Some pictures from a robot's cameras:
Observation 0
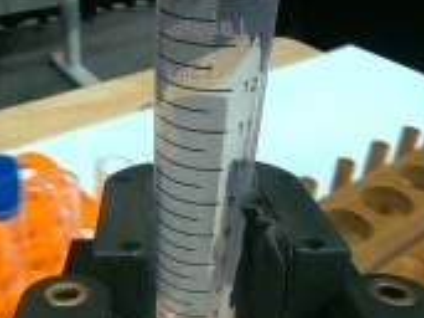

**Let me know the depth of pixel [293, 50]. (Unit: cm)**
65.6

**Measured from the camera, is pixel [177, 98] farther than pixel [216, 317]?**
no

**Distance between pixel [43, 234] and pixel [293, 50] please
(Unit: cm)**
46.9

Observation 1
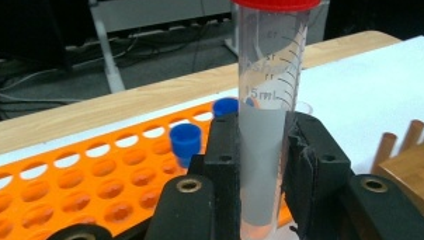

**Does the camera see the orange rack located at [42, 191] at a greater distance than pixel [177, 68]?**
no

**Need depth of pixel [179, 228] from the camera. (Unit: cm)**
5.8

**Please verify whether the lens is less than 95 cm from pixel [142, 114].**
yes

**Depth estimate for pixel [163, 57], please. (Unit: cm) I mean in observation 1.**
190.4

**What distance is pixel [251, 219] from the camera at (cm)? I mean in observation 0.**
8.4

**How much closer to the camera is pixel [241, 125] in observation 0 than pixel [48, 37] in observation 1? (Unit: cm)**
139.0

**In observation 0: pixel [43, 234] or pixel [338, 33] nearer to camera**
pixel [43, 234]

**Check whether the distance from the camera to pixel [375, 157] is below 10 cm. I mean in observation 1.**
no

